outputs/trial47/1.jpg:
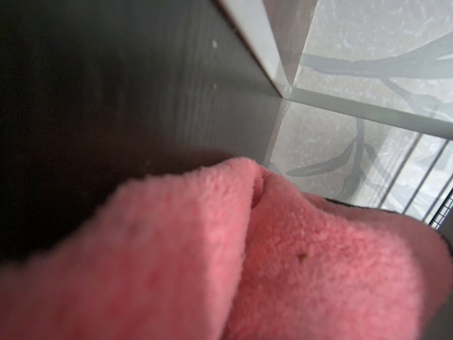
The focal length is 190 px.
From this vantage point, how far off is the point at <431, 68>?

30.8 centimetres

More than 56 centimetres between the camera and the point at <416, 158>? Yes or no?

No

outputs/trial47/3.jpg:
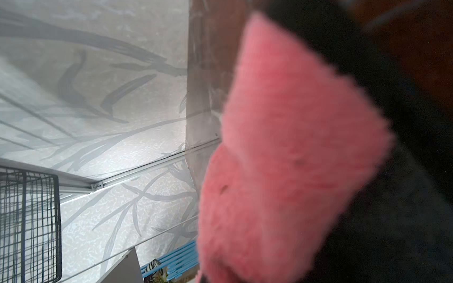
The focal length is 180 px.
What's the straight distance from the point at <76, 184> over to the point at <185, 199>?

40.7 centimetres

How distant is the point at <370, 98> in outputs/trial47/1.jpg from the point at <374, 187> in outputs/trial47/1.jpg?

15.7 centimetres

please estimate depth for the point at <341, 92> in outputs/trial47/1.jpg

35.7 centimetres

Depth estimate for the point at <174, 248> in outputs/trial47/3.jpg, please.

78.6 centimetres

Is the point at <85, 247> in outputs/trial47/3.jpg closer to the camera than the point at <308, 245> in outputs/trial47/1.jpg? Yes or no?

No

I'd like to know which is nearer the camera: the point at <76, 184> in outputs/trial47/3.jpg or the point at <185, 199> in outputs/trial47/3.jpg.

The point at <76, 184> in outputs/trial47/3.jpg

